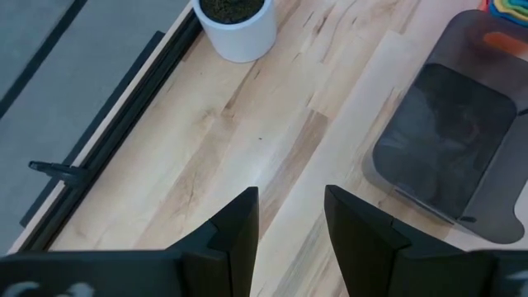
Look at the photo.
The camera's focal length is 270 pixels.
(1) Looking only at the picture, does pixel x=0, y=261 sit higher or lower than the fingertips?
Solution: lower
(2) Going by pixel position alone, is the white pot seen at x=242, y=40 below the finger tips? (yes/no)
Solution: no
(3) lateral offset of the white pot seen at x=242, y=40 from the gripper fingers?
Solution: 4 centimetres left
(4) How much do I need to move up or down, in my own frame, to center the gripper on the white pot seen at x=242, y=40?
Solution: 7 centimetres up
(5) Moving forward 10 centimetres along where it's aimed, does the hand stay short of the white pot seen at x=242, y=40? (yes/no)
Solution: yes
